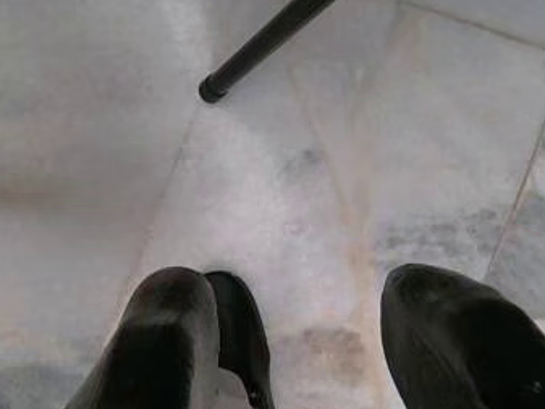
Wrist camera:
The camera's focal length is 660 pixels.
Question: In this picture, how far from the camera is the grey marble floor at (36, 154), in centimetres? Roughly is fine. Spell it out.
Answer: Sixty-five centimetres.

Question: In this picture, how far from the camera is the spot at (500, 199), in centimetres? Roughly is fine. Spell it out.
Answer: Sixty-five centimetres.

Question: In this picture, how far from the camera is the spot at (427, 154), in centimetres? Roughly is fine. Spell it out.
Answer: Sixty-five centimetres.

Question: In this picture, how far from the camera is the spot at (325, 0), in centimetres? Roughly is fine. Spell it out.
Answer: Forty-six centimetres.

